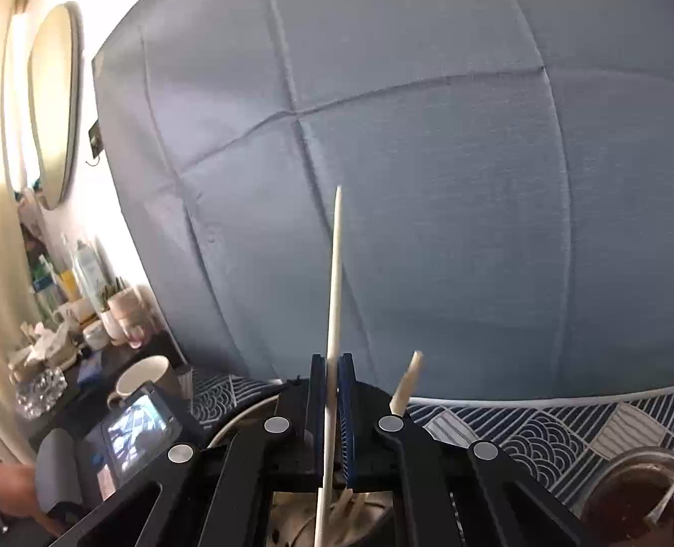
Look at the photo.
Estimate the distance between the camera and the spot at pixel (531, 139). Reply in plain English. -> Maybe 174 mm.
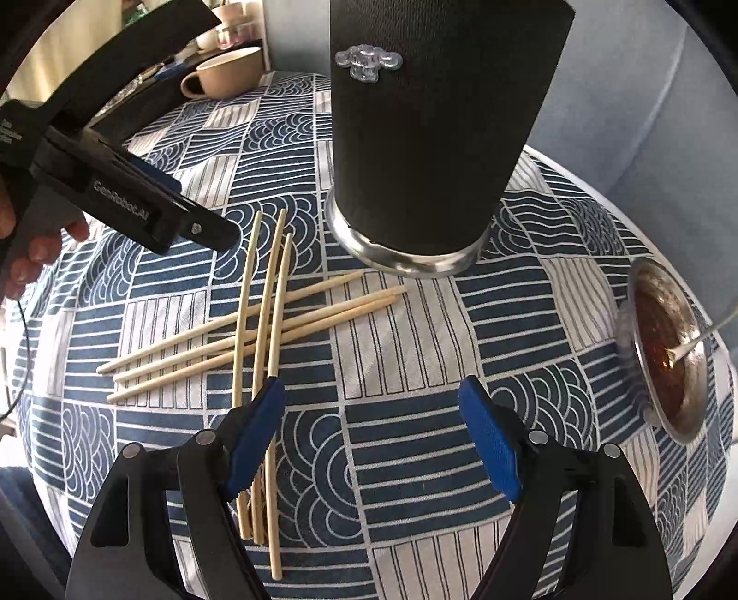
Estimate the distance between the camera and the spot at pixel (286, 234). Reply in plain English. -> Maybe 176 mm.
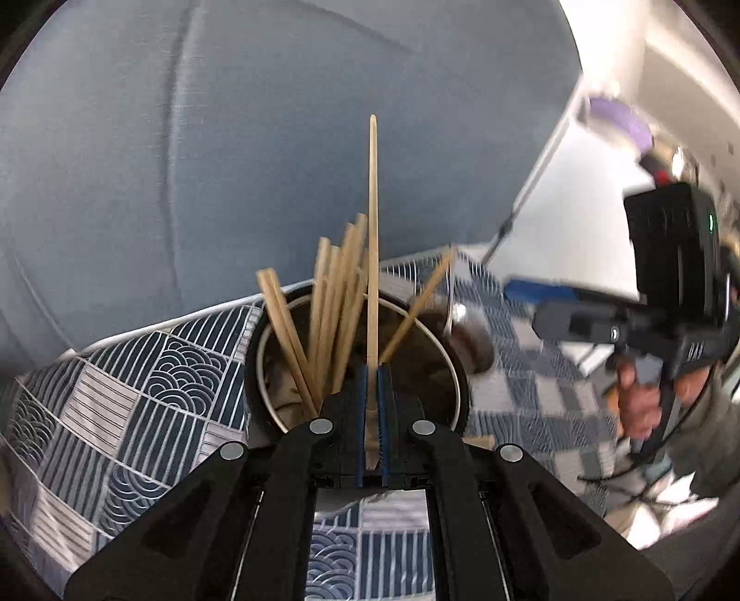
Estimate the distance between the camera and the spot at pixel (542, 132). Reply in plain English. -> Maybe 470 mm.
